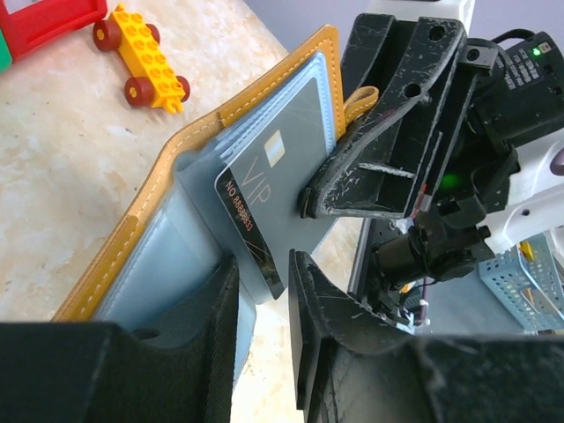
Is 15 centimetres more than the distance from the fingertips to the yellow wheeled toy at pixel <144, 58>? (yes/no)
No.
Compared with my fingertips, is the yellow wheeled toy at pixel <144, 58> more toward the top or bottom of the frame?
Top.
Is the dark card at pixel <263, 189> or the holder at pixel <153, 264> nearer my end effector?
The dark card.
